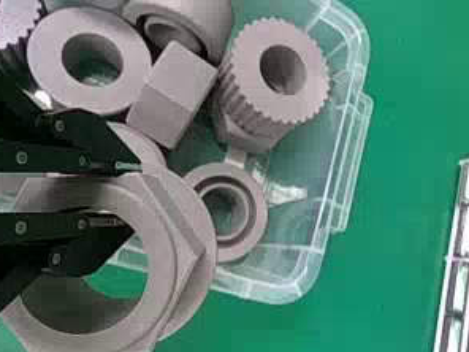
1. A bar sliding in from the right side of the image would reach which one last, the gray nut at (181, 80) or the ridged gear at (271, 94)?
The gray nut
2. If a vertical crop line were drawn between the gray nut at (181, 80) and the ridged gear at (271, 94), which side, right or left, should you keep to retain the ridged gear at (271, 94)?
Right
